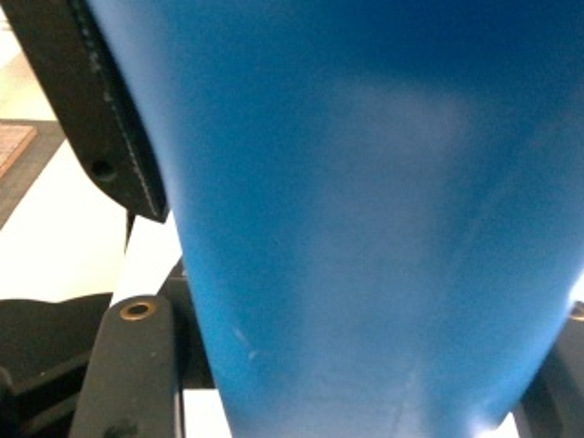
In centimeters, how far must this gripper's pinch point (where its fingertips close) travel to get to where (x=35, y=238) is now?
120.4

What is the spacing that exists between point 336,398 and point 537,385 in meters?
0.036

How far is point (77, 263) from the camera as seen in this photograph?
1.032 m

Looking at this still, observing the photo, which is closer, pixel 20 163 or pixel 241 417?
pixel 241 417

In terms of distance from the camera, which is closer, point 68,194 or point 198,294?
point 198,294

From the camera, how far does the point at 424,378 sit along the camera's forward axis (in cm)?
6.3

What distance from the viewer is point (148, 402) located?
2.26 inches

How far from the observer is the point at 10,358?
27.7 cm

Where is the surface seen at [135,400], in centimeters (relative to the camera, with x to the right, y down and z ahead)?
(-2.3, 2.7, 5.8)

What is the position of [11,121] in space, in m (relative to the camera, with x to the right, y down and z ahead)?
(-1.046, -0.365, 1.466)

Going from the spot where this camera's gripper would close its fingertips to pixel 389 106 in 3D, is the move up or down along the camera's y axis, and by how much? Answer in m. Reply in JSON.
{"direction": "up", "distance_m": 0.019}

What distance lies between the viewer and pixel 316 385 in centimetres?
6.6

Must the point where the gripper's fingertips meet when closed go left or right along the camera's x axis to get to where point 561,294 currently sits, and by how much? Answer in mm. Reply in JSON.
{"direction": "right", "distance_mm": 29}

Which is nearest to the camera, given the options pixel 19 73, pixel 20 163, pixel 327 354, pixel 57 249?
pixel 327 354

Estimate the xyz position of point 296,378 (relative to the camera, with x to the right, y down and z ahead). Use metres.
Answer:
(0.001, 0.027, 0.066)

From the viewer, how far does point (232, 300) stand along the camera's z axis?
59mm

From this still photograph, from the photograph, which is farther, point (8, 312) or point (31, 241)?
point (31, 241)

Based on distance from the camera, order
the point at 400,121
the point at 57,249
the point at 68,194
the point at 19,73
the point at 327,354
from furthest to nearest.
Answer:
the point at 19,73 > the point at 68,194 > the point at 57,249 > the point at 327,354 > the point at 400,121

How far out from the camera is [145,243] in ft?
0.819

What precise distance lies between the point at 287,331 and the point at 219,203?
0.023 m

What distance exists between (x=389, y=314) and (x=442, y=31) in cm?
3.6

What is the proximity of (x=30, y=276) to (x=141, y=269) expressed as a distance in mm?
956

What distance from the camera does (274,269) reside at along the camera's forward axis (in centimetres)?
5.3

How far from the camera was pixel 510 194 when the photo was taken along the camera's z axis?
0.043 metres

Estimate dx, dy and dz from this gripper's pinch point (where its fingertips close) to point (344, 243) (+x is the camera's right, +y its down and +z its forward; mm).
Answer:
(-2, -6, -64)

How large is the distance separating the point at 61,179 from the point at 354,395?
1.425m

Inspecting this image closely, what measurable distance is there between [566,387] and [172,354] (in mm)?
64
